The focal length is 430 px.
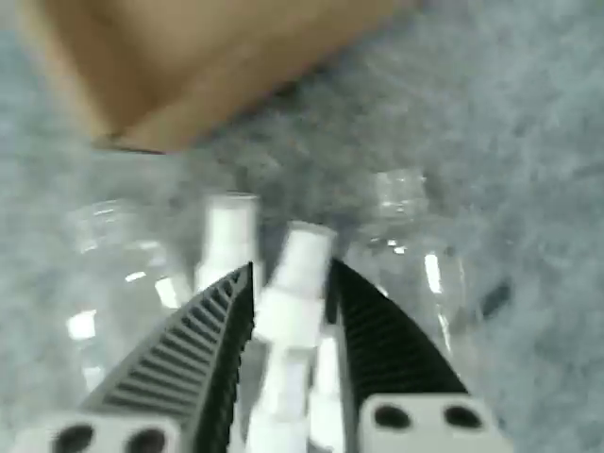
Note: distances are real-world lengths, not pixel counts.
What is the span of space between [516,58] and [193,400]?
0.157m

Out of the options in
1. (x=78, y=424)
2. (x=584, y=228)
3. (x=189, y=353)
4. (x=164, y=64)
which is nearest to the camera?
(x=78, y=424)

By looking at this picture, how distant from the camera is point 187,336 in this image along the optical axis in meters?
0.097

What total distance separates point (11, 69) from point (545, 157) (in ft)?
0.824

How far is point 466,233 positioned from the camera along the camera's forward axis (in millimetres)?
166

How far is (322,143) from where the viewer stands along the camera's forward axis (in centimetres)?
17.6

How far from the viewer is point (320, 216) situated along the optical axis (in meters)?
0.178

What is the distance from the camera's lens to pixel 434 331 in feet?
0.557

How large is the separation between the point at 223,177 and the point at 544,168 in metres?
0.127

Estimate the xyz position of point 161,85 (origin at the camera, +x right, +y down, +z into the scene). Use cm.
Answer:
(-6.7, -7.0, 20.7)

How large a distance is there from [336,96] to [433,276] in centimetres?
8.2

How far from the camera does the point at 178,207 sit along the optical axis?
191 millimetres

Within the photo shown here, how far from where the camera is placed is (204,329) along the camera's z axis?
10.0 centimetres

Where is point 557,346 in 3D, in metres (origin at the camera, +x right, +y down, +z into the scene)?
(0.096, 0.044, 0.160)

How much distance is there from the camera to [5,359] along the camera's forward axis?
0.652 ft

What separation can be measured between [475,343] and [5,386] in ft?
0.687

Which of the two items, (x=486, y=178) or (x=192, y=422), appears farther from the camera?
(x=486, y=178)

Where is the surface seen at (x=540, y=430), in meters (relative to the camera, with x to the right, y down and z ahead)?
(0.093, 0.078, 0.165)

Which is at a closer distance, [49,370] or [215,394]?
[215,394]

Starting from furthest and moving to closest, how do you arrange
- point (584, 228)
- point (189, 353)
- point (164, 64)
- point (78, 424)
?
point (164, 64)
point (584, 228)
point (189, 353)
point (78, 424)

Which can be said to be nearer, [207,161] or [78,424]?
[78,424]

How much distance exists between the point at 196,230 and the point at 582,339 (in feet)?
0.522

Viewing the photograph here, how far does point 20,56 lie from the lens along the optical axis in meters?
0.216
